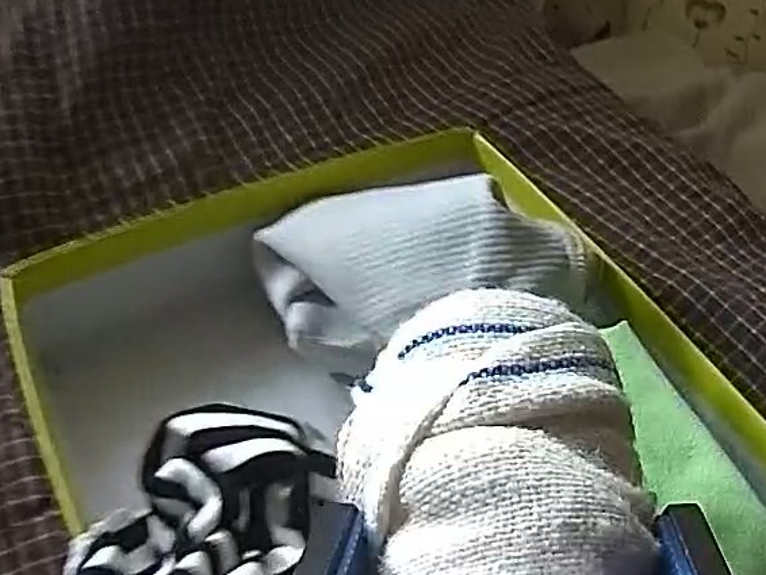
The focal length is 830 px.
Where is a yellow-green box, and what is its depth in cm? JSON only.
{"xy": [34, 383], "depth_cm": 17.3}
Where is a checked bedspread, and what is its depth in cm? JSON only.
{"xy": [237, 45], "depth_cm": 30.9}
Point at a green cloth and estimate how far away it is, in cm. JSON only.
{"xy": [696, 464], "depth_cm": 17.6}
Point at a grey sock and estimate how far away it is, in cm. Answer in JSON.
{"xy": [401, 261], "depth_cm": 20.3}
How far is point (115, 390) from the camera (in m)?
0.209
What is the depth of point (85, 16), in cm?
26.2
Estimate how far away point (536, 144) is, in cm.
31.8
